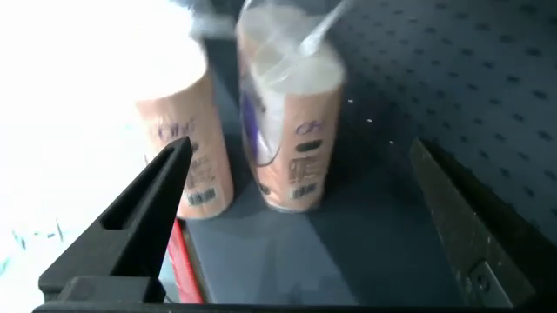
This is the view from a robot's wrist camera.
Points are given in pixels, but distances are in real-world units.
The point at (372, 235) and the point at (362, 84) sit about 22 centimetres from each other.
Along the optical axis, the point at (337, 46) is offset behind the point at (230, 289) by 17 centimetres.
Relative to the camera, the point at (506, 291) sits at a depth of 7 centimetres.
The point at (322, 140) is at a depth of 28 centimetres.
The depth of the point at (372, 235) is 35 centimetres.
The point at (506, 291) and the point at (322, 140) are 22 centimetres apart.
